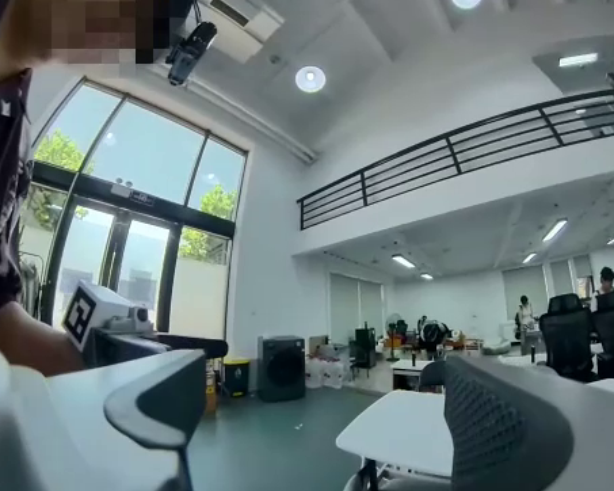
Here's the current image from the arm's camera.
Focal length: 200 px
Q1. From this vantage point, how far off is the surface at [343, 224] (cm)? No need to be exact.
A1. 343 centimeters.

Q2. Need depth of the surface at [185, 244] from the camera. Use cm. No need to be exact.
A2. 301 centimeters.

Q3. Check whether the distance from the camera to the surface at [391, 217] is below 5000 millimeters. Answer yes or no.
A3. Yes.

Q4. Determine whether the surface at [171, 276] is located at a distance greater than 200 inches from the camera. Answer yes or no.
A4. No.

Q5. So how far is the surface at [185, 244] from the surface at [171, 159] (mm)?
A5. 1513 millimeters.

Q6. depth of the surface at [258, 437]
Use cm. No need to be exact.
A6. 147 centimeters.

